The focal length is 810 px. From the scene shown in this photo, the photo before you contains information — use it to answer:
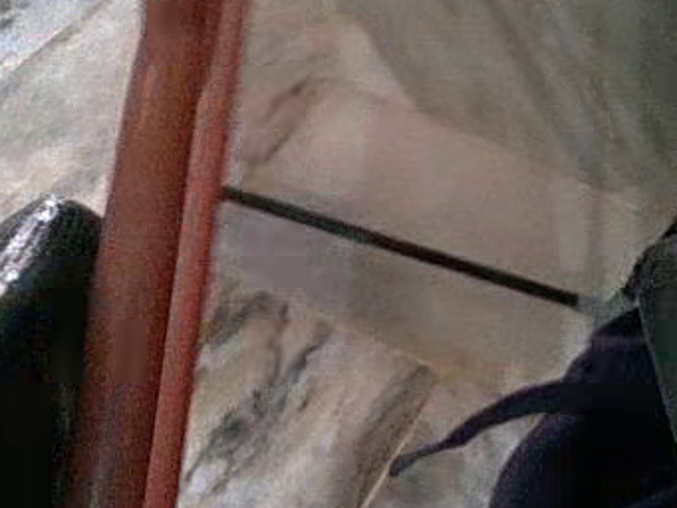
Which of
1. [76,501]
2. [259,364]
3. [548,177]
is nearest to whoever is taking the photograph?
[76,501]

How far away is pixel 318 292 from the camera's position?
0.89m

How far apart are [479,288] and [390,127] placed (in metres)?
0.23

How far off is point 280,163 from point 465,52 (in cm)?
31.1

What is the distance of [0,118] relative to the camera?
35.11 inches

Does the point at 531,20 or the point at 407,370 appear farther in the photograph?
the point at 531,20

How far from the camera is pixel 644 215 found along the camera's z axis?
3.309 ft

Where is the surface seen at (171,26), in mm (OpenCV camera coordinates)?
(-17, -23, 79)

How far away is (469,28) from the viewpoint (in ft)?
3.55

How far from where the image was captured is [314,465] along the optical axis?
81.1cm

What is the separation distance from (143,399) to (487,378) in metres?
0.84

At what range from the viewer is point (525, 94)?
41.42 inches

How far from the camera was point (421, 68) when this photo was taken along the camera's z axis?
1038mm

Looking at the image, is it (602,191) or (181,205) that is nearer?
(181,205)

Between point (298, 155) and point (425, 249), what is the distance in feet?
0.61

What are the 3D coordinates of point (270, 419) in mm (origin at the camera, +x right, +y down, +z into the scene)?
(-69, 168, 820)

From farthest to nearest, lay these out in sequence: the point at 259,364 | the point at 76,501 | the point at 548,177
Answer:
the point at 548,177 > the point at 259,364 > the point at 76,501

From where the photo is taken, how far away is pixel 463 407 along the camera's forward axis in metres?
0.87

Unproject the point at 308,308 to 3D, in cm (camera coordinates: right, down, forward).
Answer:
(-3.3, 5.9, 87.6)

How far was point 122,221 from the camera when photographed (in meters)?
0.08

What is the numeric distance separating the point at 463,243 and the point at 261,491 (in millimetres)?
363

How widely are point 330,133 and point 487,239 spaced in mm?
225
